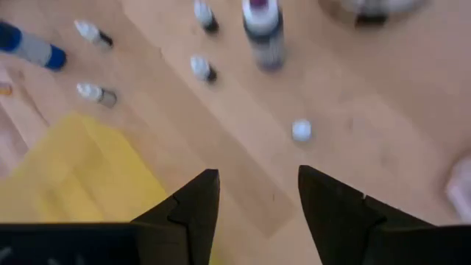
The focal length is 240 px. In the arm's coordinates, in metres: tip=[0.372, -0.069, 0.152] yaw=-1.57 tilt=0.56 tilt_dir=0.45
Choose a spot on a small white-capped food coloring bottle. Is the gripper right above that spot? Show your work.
Small white-capped food coloring bottle: pixel (301, 130)
Spot straight below the gripper: (284, 169)
Error right in the picture ≈ 0.019 m
Error up in the picture ≈ 0.038 m
Picture right, in the arm's axes = (cos(yaw), sin(yaw)) = (cos(-1.57), sin(-1.57)) = (0.001, -1.000)
Picture up, in the arm's axes = (-sin(yaw), cos(yaw)) = (1.000, 0.001)
Move = error right × picture right + error up × picture up = 0.019 × (0.001, -1.000) + 0.038 × (1.000, 0.001) = (0.038, -0.019) m
Target = tip + move = (0.372, -0.069) + (0.038, -0.019) = (0.410, -0.088) m
Length of the move = √(0.038² + (-0.019)²) = 0.042 m
Lined up (within 0.02 m)? 0.042 ≥ 0.02, so no
